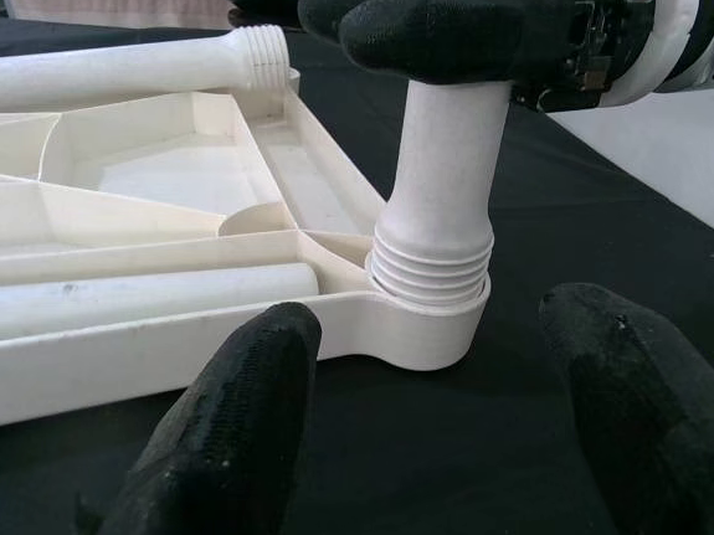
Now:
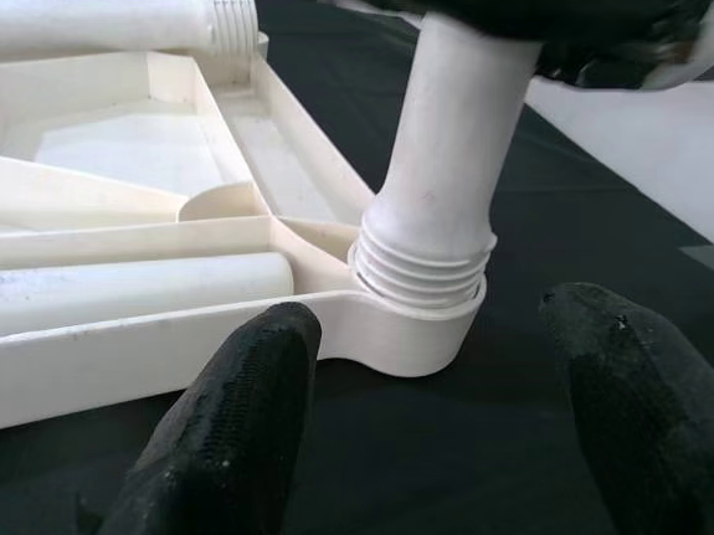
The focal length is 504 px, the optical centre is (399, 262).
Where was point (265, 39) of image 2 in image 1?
[296, 75]
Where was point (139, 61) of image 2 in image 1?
[186, 101]
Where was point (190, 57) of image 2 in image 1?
[230, 95]
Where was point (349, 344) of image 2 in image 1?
[367, 341]
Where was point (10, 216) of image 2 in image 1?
[79, 238]
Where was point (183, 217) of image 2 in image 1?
[222, 233]
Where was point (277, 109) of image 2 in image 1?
[307, 138]
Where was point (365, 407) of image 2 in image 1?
[382, 396]
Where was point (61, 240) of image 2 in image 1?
[121, 254]
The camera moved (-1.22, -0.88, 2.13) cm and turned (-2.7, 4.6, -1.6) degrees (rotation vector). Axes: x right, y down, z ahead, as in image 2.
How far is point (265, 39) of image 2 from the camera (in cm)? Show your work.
In image 1: (296, 75)
Lens distortion: small
Without the rotation = (296, 75) rotated by (2.7, -4.6, 1.6) degrees = (256, 40)
Disparity in x = 256 − 265 = -9 px, too small to triangulate
Estimated depth ≈ 38.7 cm
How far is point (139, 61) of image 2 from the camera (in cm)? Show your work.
In image 1: (186, 101)
Lens distortion: small
Without the rotation = (186, 101) rotated by (2.7, -4.6, 1.6) degrees = (138, 61)
Disparity in x = 138 − 139 = -1 px, too small to triangulate
Estimated depth ≈ 34.2 cm
